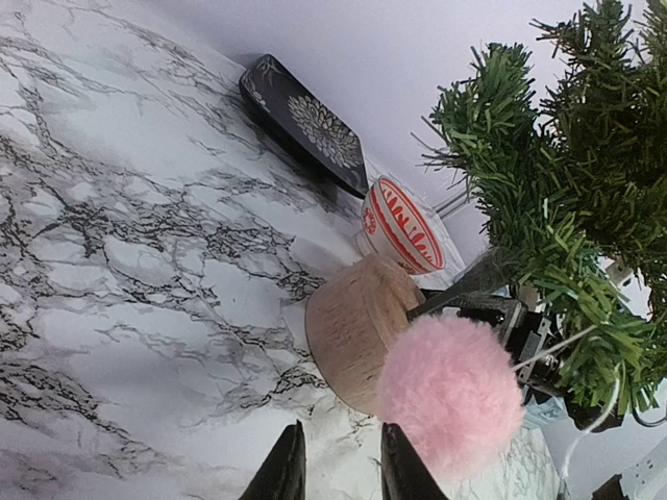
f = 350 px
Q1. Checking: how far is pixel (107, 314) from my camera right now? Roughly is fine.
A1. approximately 0.13 m

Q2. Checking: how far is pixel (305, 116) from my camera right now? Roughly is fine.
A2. approximately 0.45 m

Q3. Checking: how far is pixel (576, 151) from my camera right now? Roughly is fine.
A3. approximately 0.15 m

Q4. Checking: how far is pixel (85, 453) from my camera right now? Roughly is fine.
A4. approximately 0.09 m

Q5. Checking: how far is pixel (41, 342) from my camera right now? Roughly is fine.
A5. approximately 0.10 m

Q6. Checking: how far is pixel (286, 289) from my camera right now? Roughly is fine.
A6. approximately 0.23 m

